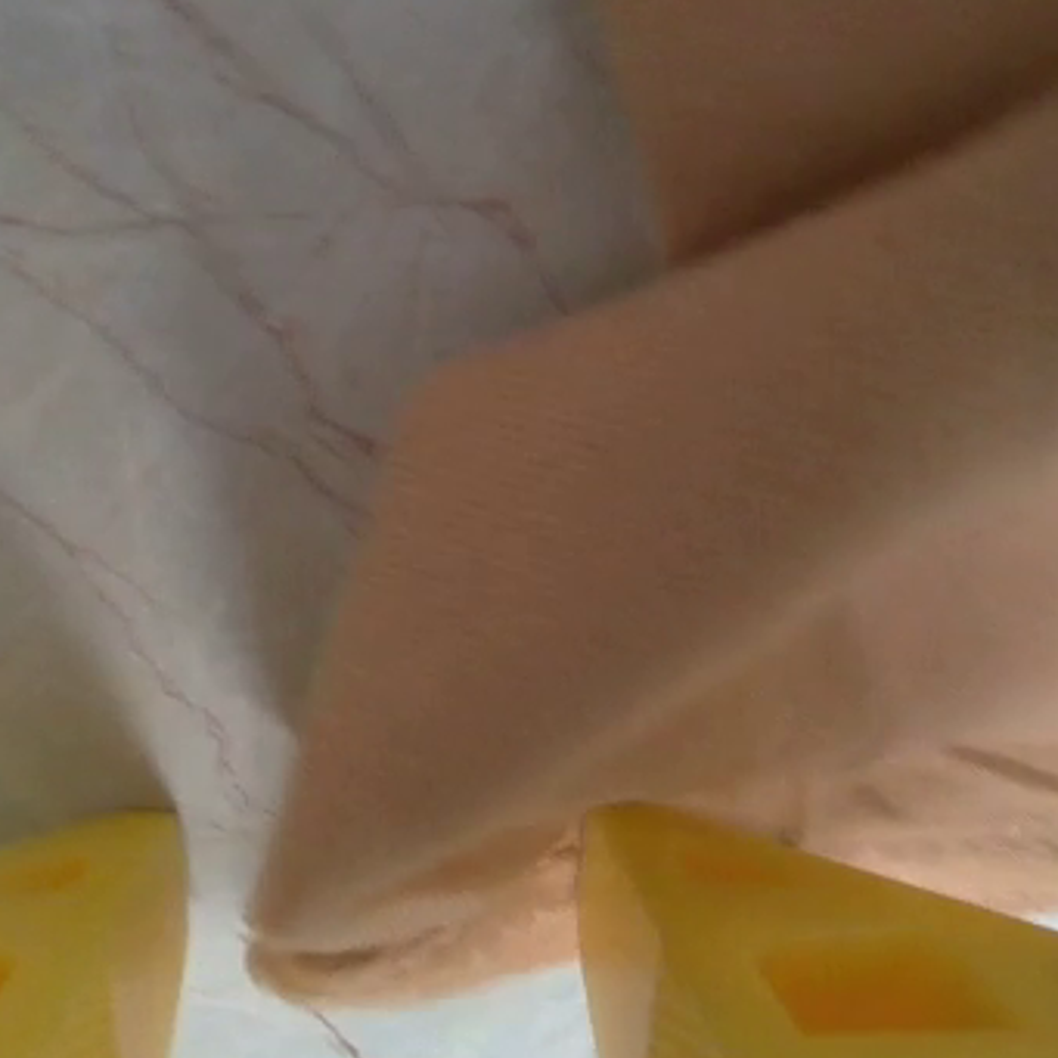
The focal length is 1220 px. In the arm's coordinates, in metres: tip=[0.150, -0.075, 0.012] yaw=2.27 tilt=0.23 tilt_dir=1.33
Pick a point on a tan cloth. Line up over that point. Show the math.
Tan cloth: at (929, 541)
Where the gripper would land: (380, 868)
Offset right in the image ≈ 0.033 m
Offset up in the image ≈ 0.034 m
Image right, in the arm's axes = (cos(yaw), sin(yaw)) = (cos(2.27), sin(2.27)) = (-0.644, 0.765)
Image up, in the arm's axes = (-sin(yaw), cos(yaw)) = (-0.765, -0.644)
Move = offset right · image right + offset up · image up = 0.033 · (-0.644, 0.765) + 0.034 · (-0.765, -0.644) = (-0.047, 0.003) m
New position = tip + move = (0.150, -0.075) + (-0.047, 0.003) = (0.103, -0.072) m
Length of the move = √((-0.047)² + 0.003²) = 0.047 m
Lined up to begin with (within 0.02 m)? 0.047 ≥ 0.02, so no
